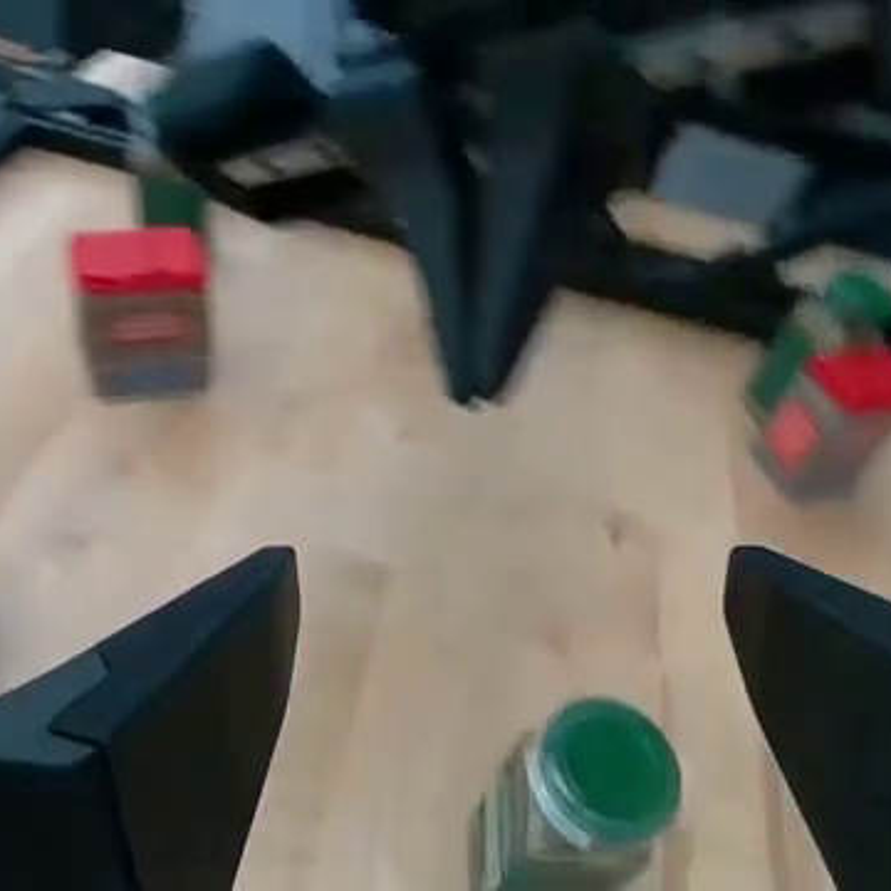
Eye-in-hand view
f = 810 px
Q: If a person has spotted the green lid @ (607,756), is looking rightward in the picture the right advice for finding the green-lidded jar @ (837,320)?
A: Yes
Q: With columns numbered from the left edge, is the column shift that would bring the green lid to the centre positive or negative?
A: Negative
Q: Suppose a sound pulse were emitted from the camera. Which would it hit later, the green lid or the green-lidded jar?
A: The green-lidded jar
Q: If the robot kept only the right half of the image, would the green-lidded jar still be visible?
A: Yes
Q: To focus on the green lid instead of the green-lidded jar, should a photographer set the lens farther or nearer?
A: Nearer
